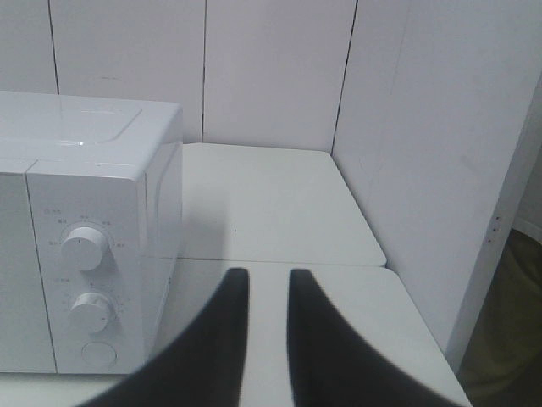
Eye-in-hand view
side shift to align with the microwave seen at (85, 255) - left by 6.3 in
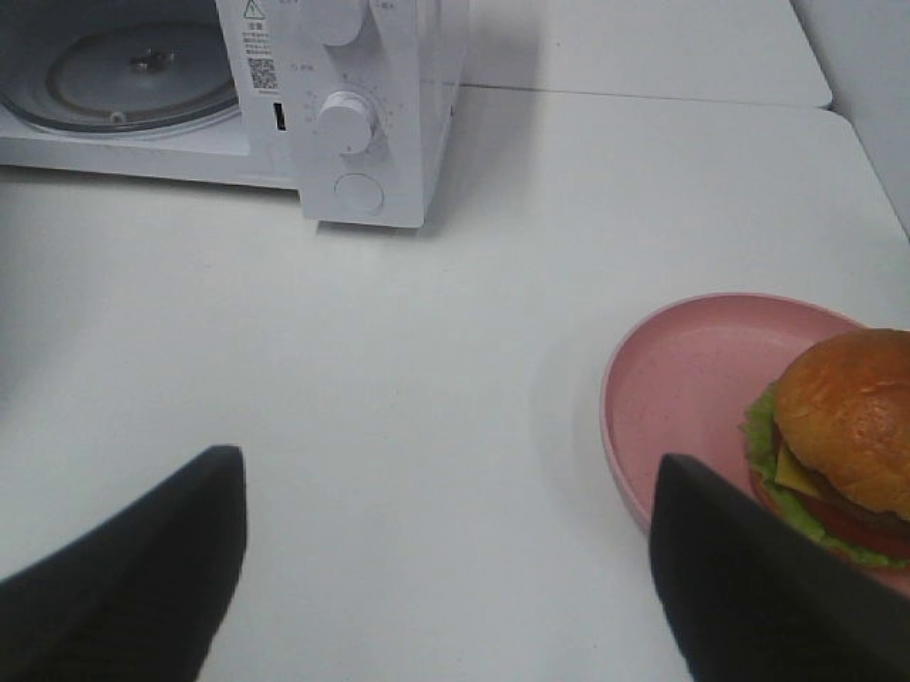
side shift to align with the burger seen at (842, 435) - right by 6.6 in
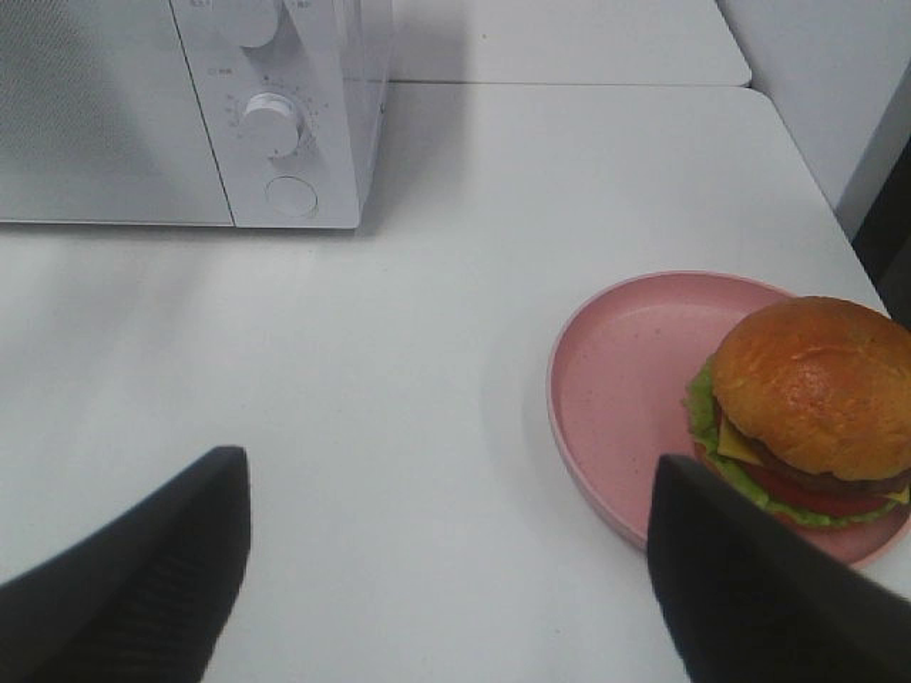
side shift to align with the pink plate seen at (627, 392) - right by 4.3 in
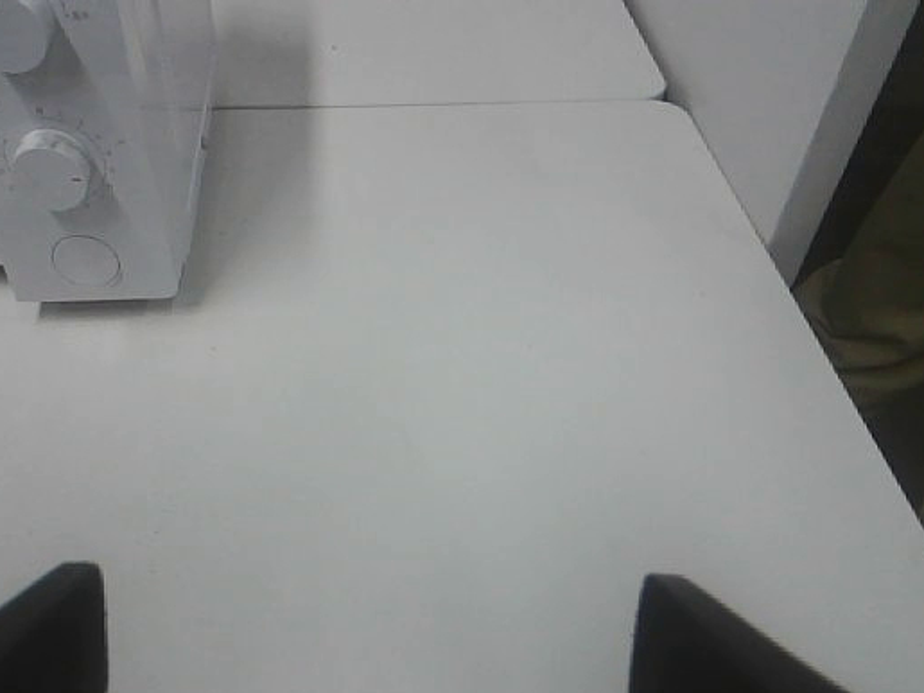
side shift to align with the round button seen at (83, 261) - left by 6.0 in
